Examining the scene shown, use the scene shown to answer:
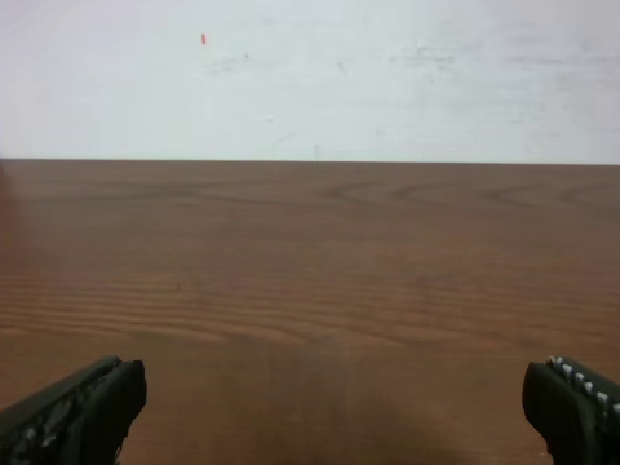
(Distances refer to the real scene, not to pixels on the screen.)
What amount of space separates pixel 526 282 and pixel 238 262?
0.882ft

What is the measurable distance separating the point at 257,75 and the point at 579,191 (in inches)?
17.40

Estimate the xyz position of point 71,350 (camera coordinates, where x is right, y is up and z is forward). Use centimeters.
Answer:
(-17.9, -8.9, 32.6)

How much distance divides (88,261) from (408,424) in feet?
1.114

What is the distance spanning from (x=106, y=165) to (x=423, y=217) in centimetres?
46.3

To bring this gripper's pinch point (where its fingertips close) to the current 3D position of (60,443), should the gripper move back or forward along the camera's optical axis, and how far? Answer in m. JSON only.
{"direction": "back", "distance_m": 0.020}

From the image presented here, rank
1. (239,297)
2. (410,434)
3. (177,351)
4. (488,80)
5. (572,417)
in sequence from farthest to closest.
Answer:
(488,80) > (239,297) > (177,351) > (410,434) > (572,417)

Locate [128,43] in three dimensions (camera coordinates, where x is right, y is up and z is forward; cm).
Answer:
(-23.8, 24.9, 56.5)

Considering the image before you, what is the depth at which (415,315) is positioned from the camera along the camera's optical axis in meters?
0.339

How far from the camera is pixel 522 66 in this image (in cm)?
51.8

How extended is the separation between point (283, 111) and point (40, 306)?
0.369 meters

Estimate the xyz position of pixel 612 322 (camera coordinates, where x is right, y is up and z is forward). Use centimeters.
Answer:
(24.4, -7.2, 31.9)

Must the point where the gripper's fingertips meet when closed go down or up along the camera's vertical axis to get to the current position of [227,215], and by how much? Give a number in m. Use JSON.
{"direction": "up", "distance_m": 0.054}

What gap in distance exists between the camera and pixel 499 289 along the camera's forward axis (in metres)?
0.359

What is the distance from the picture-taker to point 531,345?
304mm

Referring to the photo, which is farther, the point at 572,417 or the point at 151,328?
the point at 151,328

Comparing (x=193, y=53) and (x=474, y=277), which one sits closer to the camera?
(x=474, y=277)

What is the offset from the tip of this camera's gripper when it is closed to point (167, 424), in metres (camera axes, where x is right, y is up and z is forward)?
(-0.095, -0.087, 0.174)

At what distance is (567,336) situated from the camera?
1.013ft

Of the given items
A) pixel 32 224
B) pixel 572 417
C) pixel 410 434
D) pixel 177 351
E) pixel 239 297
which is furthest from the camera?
pixel 32 224

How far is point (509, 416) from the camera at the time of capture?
0.842ft

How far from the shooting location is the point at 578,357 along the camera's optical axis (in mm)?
292

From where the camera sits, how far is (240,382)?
11.50 inches

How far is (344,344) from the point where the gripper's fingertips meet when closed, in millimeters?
229

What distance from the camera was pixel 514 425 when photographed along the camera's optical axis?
25.1 cm

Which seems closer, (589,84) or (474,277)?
(474,277)

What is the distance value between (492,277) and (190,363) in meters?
0.267
